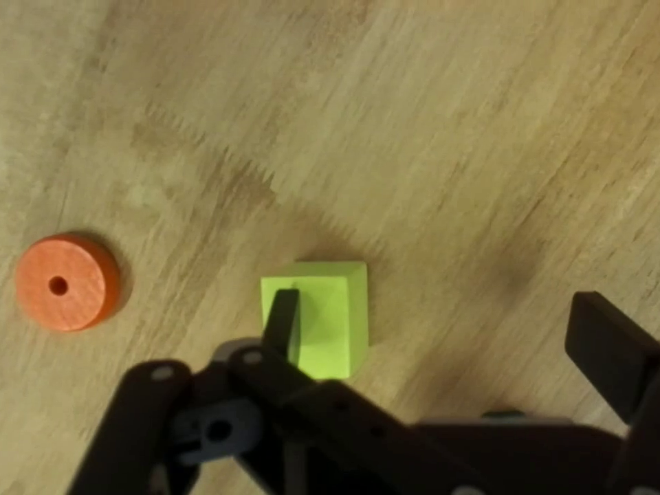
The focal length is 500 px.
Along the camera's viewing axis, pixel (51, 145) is 192mm out.
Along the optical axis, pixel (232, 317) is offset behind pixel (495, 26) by 26mm.
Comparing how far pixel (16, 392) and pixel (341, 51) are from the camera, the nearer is pixel (341, 51).
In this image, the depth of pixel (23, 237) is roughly 199mm.
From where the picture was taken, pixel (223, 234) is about 189mm away.
